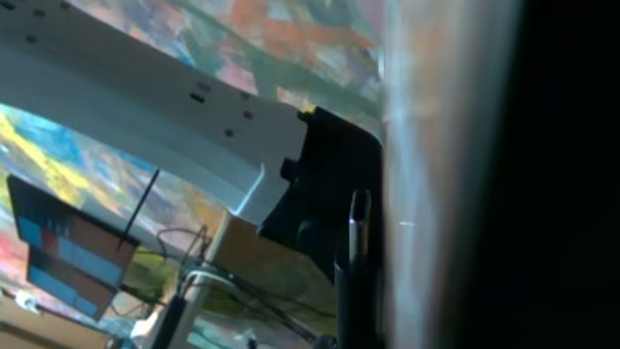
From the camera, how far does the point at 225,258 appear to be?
145.8cm

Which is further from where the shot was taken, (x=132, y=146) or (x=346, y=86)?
(x=346, y=86)

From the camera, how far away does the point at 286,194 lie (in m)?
0.308

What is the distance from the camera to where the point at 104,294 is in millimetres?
1961

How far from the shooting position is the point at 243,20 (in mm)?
1020

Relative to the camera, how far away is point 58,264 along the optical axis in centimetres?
188.8

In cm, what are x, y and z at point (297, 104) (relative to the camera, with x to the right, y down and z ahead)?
(-2.4, -15.4, 116.8)

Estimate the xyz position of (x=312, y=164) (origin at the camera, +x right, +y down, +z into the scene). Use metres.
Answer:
(0.002, -0.006, 0.315)

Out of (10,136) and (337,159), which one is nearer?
(337,159)

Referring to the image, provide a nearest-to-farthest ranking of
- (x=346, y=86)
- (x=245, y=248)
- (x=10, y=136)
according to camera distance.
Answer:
(x=346, y=86) < (x=245, y=248) < (x=10, y=136)

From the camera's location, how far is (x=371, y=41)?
38.35 inches

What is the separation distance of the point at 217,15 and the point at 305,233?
804mm

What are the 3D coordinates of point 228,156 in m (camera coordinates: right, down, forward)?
(-0.044, -0.010, 0.299)

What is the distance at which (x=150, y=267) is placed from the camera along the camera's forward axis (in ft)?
6.375

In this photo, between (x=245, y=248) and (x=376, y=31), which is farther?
(x=245, y=248)

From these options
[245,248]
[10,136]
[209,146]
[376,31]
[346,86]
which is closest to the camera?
[209,146]

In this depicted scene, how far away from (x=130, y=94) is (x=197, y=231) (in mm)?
1356

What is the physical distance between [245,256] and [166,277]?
2.082 ft

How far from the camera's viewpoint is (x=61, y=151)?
1583 millimetres

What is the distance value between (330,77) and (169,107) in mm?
809

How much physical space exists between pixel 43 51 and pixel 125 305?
2237 mm

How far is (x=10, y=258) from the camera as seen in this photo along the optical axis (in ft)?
8.230

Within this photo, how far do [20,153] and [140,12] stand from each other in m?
0.849
